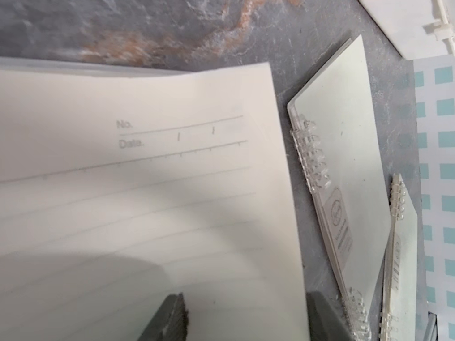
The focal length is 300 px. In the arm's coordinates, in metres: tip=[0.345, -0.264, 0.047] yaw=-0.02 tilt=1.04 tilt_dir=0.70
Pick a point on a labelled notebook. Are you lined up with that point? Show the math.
Labelled notebook: pixel (331, 112)
Spot straight below the gripper: (172, 291)
Offset right in the picture ~ 0.139 m
Offset up in the picture ~ 0.090 m
Picture right, in the arm's axes = (cos(yaw), sin(yaw)) = (cos(-0.02), sin(-0.02)) = (1.000, -0.020)
Picture up, in the arm's axes = (-sin(yaw), cos(yaw)) = (0.020, 1.000)
Move = offset right * picture right + offset up * picture up = 0.139 * (1.000, -0.020) + 0.090 * (0.020, 1.000) = (0.141, 0.087) m
Goal = tip + move = (0.345, -0.264) + (0.141, 0.087) = (0.486, -0.177) m
Length of the move = sqrt(0.141**2 + 0.087**2) = 0.166 m
Lined up (within 0.02 m)? 0.166 >= 0.02, so no
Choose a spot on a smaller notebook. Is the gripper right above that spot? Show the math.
Smaller notebook: pixel (397, 327)
Spot straight below the gripper: (172, 291)
Offset right in the picture ~ 0.311 m
Offset up in the picture ~ -0.108 m
Picture right, in the arm's axes = (cos(yaw), sin(yaw)) = (cos(-0.02), sin(-0.02)) = (1.000, -0.020)
Picture up, in the arm's axes = (-sin(yaw), cos(yaw)) = (0.020, 1.000)
Move = offset right * picture right + offset up * picture up = 0.311 * (1.000, -0.020) + (-0.108) * (0.020, 1.000) = (0.309, -0.114) m
Goal = tip + move = (0.345, -0.264) + (0.309, -0.114) = (0.654, -0.378) m
Length of the move = sqrt(0.309**2 + (-0.114)**2) = 0.329 m
Lined up (within 0.02 m)? 0.329 >= 0.02, so no
